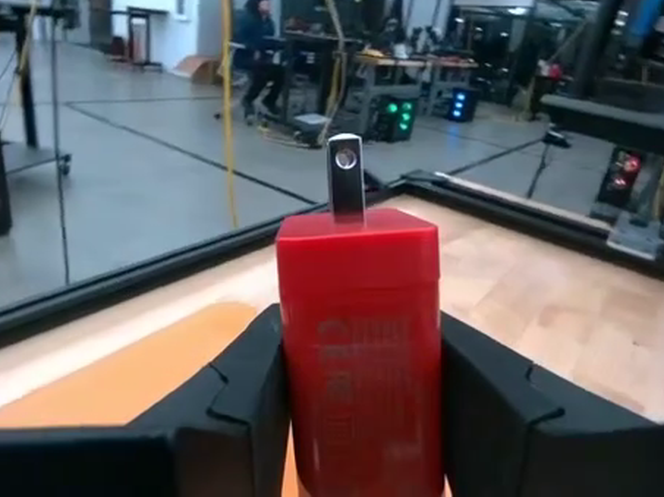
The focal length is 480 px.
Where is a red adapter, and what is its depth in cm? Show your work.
Position in the image: (356, 254)
Edge pixels: (283, 318), (438, 314)
Size in the image = sqrt((438 - 283)**2 + (318 - 314)**2) = 155 px
Physical size ~ 2.7 cm
Distance = focal length * physical size / size in the image = 480 * 2.7 / 155 = 8.4 cm
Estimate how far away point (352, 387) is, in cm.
8.2
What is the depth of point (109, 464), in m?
0.036
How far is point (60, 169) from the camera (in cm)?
303.2
